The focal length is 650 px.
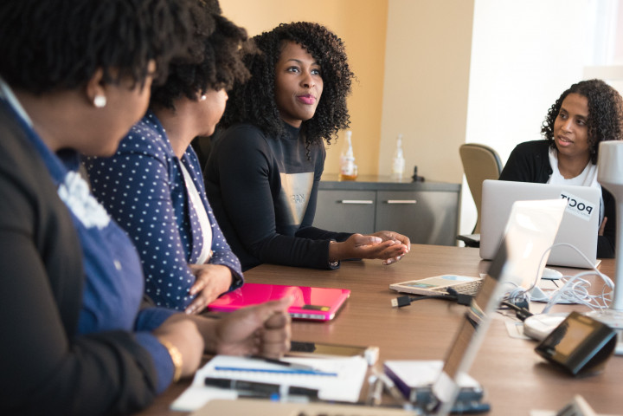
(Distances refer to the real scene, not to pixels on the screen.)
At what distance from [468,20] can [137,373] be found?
148 inches

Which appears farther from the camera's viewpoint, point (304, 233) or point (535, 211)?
point (304, 233)

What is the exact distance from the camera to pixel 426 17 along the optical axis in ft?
14.0

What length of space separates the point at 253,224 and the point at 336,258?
11.8 inches

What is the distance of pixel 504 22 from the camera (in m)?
4.12

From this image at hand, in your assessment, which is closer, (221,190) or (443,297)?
(443,297)

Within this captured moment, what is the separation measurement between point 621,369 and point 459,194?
123 inches

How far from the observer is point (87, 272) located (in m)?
0.88

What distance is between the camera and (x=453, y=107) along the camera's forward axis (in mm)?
4207

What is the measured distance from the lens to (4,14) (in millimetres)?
803

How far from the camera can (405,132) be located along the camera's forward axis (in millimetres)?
4453

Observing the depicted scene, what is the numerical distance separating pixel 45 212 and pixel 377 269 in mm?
1280

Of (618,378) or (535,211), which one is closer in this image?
(618,378)

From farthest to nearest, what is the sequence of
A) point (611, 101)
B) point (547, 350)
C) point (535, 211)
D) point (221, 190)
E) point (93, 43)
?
point (611, 101) → point (221, 190) → point (535, 211) → point (547, 350) → point (93, 43)

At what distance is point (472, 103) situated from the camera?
415 cm

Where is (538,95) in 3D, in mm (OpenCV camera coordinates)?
(1480, -730, 4230)

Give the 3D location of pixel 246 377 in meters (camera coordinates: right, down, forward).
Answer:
(-0.09, 0.24, 0.91)

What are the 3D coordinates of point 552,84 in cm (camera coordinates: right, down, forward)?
(157, -81, 424)

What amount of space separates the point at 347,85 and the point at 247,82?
45 cm

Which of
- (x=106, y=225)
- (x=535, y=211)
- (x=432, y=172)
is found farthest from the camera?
(x=432, y=172)

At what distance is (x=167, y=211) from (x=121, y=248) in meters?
0.36

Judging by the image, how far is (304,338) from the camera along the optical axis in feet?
3.89

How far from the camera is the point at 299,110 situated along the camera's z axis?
7.50 feet
